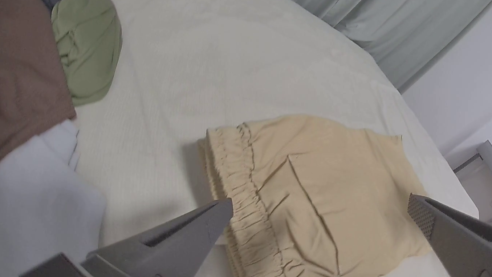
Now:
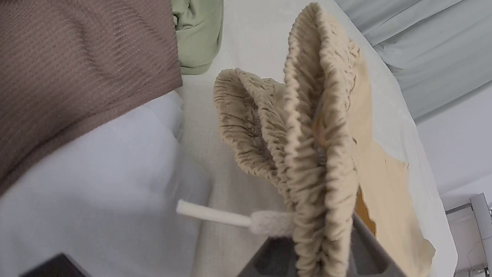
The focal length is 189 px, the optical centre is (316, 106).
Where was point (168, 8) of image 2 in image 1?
[56, 54]
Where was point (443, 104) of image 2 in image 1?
[423, 65]
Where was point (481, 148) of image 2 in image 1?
[473, 97]
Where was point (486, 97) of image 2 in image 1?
[464, 46]
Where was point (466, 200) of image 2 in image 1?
[474, 151]
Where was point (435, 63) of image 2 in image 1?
[402, 26]
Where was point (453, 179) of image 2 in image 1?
[454, 135]
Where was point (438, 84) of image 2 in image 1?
[412, 46]
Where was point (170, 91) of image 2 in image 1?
[62, 121]
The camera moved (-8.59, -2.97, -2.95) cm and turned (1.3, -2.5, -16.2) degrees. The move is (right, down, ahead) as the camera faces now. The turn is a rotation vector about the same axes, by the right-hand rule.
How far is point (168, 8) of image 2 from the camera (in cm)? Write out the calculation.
In image 1: (56, 54)
Lens distortion: too large to triangulate
Estimated depth ≈ 10.3 cm
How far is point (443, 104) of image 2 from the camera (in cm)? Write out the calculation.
In image 1: (423, 65)
Lens distortion: too large to triangulate
Estimated depth ≈ 187.8 cm
